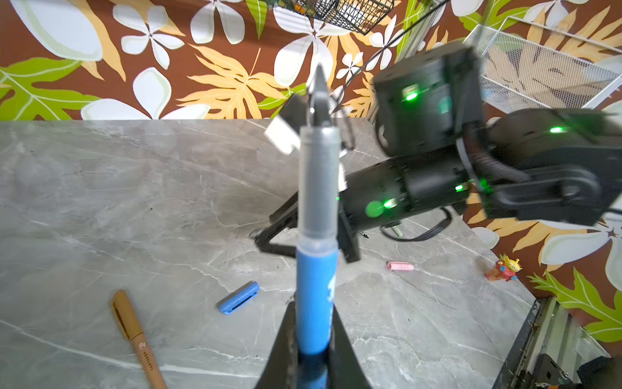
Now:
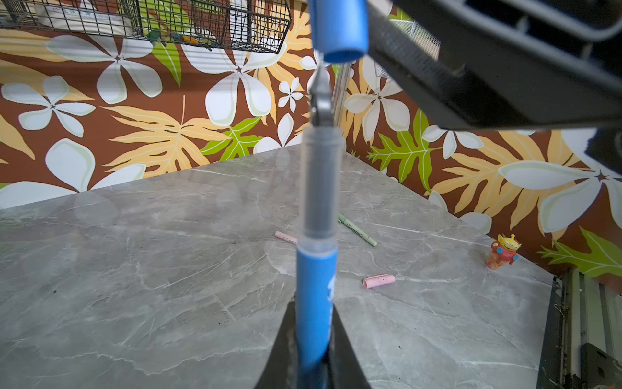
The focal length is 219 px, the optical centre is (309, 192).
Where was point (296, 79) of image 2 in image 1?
[361, 53]
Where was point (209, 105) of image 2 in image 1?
[277, 62]
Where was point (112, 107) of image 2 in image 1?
[198, 47]
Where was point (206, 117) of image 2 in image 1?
[272, 73]
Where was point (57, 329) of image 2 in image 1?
[158, 239]
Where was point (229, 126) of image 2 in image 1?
[288, 87]
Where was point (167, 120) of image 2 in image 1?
[238, 69]
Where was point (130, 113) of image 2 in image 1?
[210, 56]
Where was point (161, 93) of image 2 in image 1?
[241, 42]
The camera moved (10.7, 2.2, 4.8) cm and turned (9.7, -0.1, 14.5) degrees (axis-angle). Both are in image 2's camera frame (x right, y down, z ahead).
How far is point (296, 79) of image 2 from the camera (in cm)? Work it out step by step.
Same point in image 1: (361, 53)
Lens distortion: small, but non-square pixels can throw off triangulation
Estimated depth ≈ 66.1 cm
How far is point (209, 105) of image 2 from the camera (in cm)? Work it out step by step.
Same point in image 1: (277, 62)
Lens distortion: small, but non-square pixels can throw off triangulation
Estimated depth ≈ 53.0 cm
